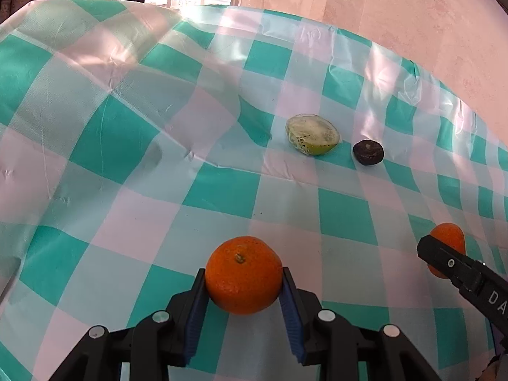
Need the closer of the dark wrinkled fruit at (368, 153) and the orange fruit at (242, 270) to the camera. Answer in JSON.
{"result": "orange fruit"}
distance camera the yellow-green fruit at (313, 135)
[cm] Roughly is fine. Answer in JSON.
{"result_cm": 22}
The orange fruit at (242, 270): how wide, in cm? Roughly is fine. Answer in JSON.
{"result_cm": 4}
